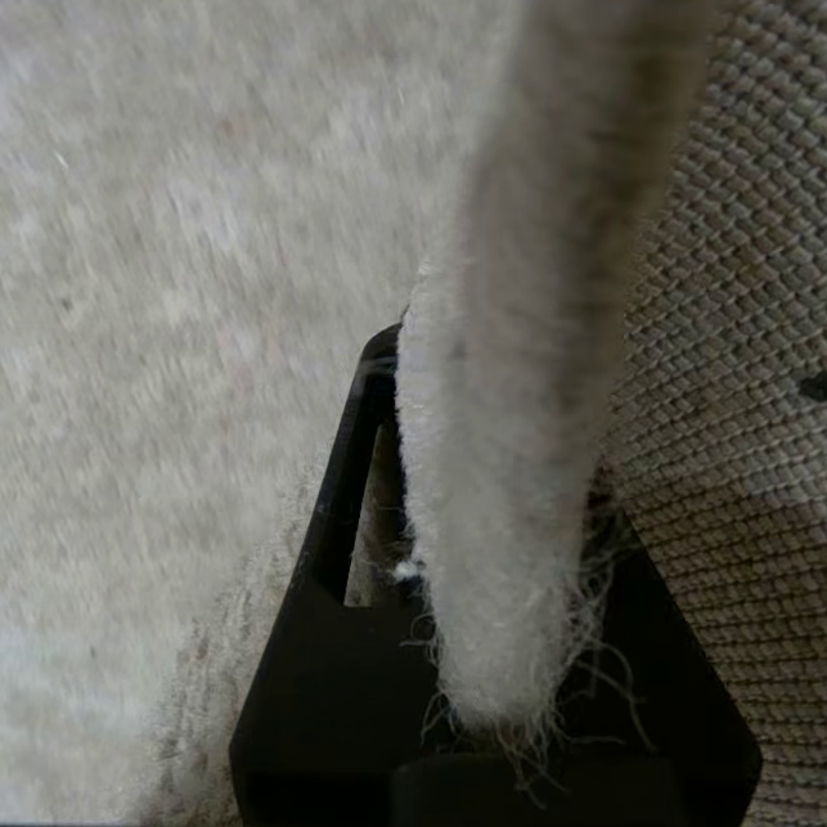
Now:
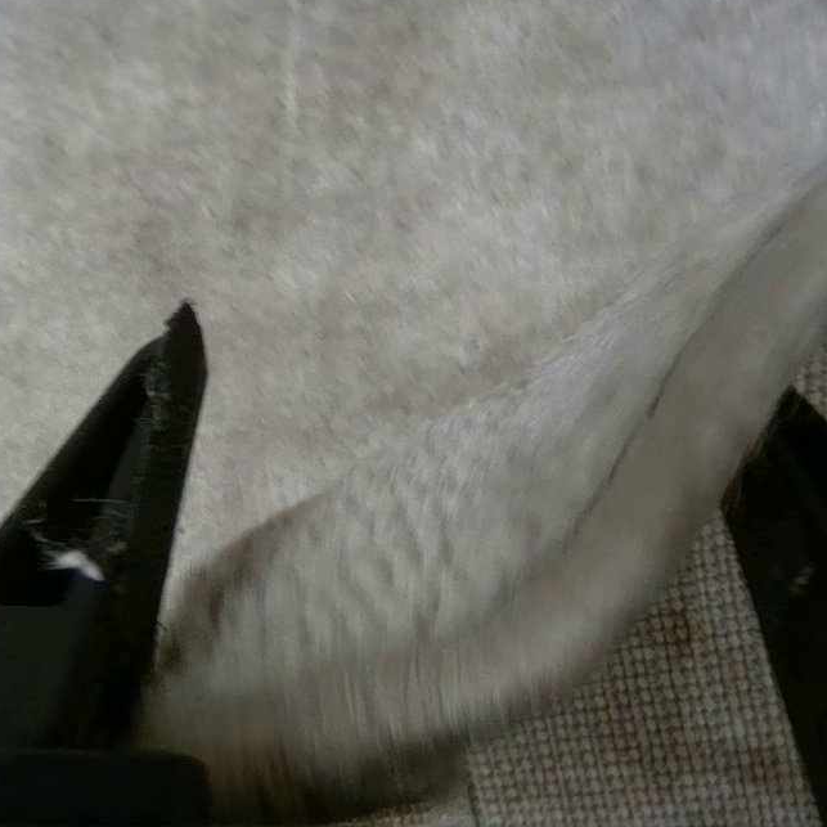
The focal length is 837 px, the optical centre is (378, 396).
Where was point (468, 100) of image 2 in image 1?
out of view
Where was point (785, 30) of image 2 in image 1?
out of view
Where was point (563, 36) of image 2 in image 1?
out of view
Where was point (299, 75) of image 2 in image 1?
out of view
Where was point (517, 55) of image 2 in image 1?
out of view
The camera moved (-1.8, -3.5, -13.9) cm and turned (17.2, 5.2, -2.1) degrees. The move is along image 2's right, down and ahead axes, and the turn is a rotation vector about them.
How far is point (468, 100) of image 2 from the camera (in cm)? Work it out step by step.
Match in image 1: out of view, so can't triangulate
Estimated depth: about 28.0 cm
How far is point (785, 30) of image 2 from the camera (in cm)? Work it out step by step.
Match in image 1: out of view, so can't triangulate
Estimated depth: about 25.2 cm
